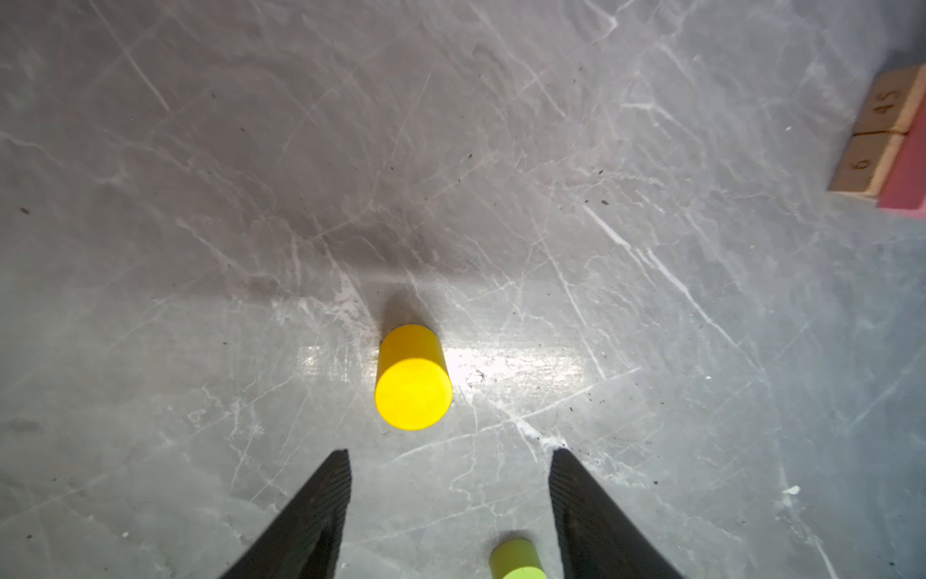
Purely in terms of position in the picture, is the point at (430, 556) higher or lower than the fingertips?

lower

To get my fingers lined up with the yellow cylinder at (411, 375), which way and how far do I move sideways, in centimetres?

left by 1.4 cm

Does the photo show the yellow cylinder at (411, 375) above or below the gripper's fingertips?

above

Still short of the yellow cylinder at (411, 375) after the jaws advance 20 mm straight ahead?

yes

